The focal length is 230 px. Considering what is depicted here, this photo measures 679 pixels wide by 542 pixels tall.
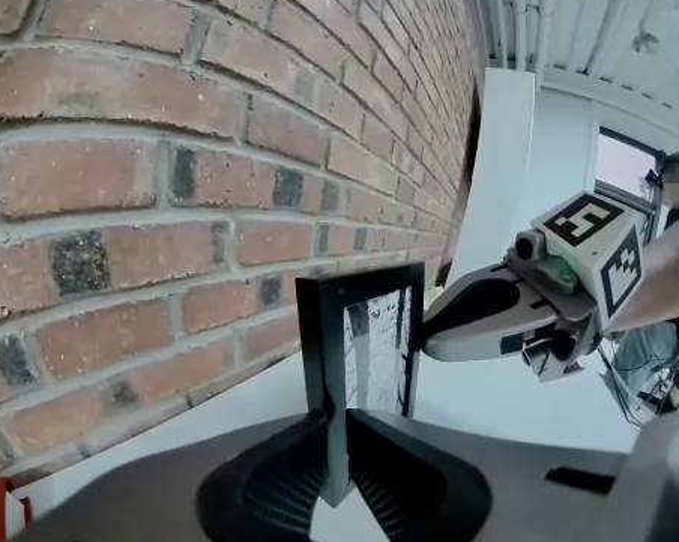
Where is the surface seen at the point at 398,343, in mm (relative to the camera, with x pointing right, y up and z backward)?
(38, -45, -136)

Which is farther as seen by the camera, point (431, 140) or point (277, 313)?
point (431, 140)

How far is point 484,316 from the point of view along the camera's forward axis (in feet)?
0.518

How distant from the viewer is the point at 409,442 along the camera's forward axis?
66mm

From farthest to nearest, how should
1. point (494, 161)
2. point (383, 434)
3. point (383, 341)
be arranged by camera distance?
point (494, 161)
point (383, 341)
point (383, 434)

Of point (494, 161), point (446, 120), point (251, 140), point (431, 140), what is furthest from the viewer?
point (494, 161)

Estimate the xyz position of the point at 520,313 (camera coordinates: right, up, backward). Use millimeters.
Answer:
(134, -28, -141)

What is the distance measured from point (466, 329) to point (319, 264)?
0.714 ft

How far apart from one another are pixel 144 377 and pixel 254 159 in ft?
0.735

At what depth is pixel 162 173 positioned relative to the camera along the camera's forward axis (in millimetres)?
136

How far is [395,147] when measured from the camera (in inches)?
16.74

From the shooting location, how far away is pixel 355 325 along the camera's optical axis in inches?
4.32

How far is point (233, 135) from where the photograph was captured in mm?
174

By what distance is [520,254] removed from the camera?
16.8 cm

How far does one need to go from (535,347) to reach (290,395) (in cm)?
26.1

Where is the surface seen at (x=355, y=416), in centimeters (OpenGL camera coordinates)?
(0.8, -6.8, -9.3)

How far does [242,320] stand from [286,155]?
0.185 metres

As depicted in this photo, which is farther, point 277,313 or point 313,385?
point 277,313

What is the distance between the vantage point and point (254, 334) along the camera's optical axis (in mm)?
252

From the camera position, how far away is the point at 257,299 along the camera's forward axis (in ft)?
0.803

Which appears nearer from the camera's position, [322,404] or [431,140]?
[322,404]

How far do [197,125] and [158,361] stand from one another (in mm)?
201

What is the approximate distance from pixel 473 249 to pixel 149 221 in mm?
1276
